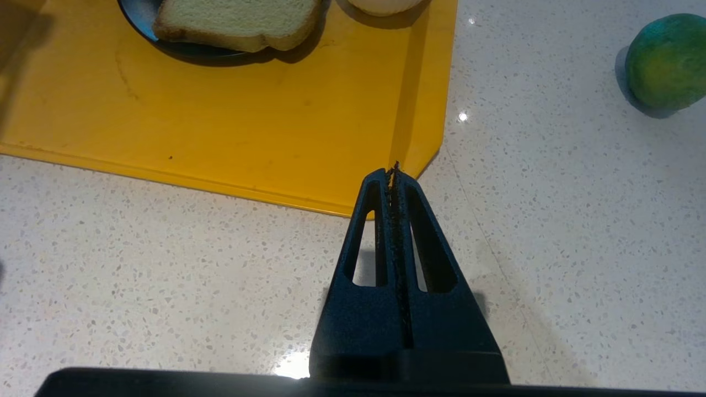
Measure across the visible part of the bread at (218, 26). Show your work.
True span ≈ 13.9 cm
Edge pixels: (153, 26), (315, 26)
Apparent span = 315 − 153 = 162 px
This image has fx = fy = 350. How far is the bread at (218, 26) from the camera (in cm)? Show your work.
Distance = focal length × true span ÷ apparent span = 350 × 13.9 ÷ 162 = 30.0 cm
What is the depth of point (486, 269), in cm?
27.3
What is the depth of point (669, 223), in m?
0.293
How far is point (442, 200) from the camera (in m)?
0.290
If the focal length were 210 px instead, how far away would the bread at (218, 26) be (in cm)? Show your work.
Distance = focal length × true span ÷ apparent span = 210 × 13.9 ÷ 162 = 18.0 cm
